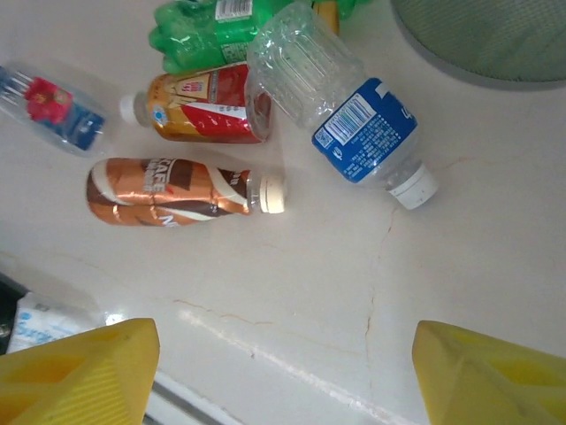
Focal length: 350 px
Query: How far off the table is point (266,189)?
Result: 3.1 cm
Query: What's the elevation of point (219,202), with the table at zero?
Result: 3.8 cm
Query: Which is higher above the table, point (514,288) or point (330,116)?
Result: point (330,116)
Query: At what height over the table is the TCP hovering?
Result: 19.1 cm
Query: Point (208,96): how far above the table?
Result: 5.8 cm
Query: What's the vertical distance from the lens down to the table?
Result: 28.5 cm
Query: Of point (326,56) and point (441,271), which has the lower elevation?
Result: point (441,271)
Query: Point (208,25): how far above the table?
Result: 5.8 cm
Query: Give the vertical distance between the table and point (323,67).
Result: 7.4 cm
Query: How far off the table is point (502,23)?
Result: 7.5 cm
